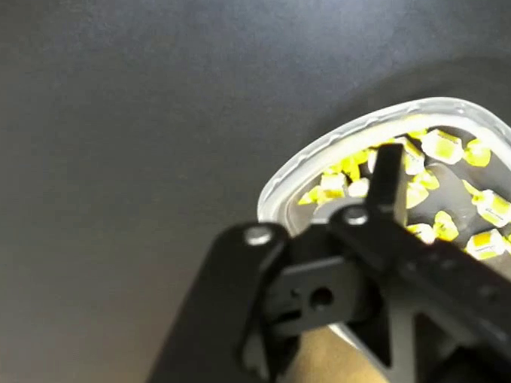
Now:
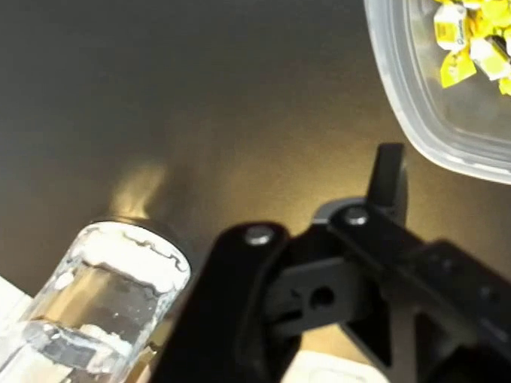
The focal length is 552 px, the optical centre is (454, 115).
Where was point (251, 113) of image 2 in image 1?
hidden
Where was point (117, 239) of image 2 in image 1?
out of view
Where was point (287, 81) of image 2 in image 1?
hidden
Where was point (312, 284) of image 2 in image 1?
on the gripper
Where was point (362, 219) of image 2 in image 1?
on the gripper
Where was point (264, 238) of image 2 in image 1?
on the gripper
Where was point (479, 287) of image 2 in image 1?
on the gripper
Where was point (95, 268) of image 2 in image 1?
out of view
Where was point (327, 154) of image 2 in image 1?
hidden
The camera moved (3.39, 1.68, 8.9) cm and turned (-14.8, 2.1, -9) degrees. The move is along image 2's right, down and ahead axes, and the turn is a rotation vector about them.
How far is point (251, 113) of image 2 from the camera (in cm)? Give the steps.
Match in image 1: hidden, so can't triangulate
Depth by eye: about 35.1 cm
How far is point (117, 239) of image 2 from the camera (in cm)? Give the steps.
Match in image 1: out of view, so can't triangulate
Depth by eye: about 44.9 cm
